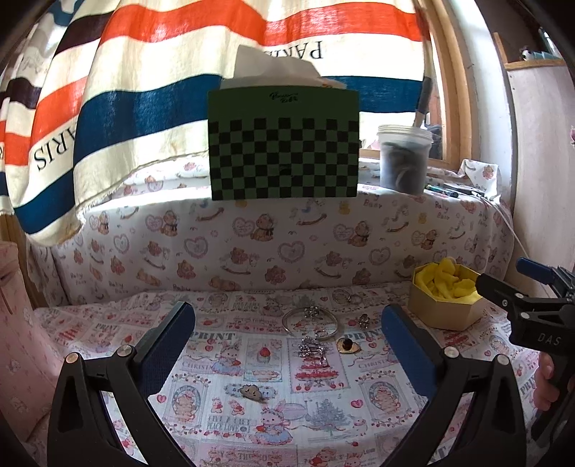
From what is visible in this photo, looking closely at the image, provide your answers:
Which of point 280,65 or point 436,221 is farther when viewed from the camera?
point 436,221

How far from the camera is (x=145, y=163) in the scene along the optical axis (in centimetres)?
23.4

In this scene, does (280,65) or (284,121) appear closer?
(284,121)

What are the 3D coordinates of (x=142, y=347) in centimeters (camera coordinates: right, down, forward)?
(-5.5, 4.1, 6.3)

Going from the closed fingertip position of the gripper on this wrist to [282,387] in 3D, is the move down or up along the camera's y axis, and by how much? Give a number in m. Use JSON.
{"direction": "down", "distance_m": 0.097}

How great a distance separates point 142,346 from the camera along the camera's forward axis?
6.4cm

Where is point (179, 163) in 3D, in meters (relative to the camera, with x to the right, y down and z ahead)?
(-0.192, -0.137, 0.348)

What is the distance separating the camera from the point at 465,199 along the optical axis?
289 millimetres

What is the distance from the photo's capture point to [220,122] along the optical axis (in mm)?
211

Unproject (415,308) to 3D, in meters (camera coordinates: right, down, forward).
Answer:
(0.173, 0.092, 0.247)

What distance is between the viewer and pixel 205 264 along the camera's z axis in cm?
29.8

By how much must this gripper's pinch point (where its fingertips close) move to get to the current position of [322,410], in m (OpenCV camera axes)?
(0.030, 0.106, 0.010)

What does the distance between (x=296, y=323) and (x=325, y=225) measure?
5.22 inches

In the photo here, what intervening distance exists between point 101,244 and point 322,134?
37.3cm

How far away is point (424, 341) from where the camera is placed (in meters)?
0.067

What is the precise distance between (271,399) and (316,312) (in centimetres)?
13.6

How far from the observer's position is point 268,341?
0.221m

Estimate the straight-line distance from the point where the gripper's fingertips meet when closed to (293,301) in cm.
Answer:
17.1

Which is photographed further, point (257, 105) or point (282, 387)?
point (257, 105)

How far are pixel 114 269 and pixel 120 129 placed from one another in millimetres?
231

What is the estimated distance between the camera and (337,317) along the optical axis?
10.30 inches

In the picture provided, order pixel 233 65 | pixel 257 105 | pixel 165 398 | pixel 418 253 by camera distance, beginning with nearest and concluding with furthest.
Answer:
pixel 165 398 < pixel 257 105 < pixel 233 65 < pixel 418 253

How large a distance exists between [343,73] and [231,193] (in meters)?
0.262

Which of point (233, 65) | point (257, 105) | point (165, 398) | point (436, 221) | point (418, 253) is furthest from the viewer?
point (418, 253)

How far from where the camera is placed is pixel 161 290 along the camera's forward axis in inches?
12.22

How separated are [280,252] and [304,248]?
0.033m

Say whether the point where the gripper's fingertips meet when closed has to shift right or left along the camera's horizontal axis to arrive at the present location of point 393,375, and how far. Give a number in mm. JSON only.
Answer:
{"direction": "right", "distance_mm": 104}
